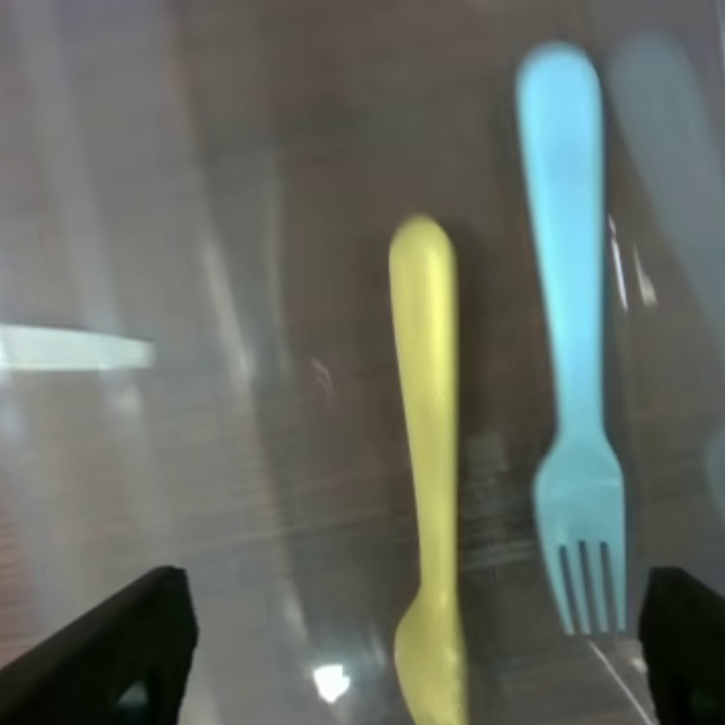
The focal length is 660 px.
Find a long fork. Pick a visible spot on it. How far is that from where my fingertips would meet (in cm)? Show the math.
Where the fingertips would meet: at (417, 598), depth ≈ 9.5 cm
Long fork: at (559, 100), depth ≈ 18.1 cm
Ahead = object depth - fingertip depth = 18.1 - 9.5 = 8.6 cm
Right of the fingertips ≈ 3.8 cm
Down from the fingertips ≈ -10.7 cm
Total distance = √(ahead² + right² + down²) = √(8.6² + 3.8² + (-10.7)²) = 14.2 cm
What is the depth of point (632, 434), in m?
0.195
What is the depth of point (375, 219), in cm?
18.7
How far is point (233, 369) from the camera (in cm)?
19.2
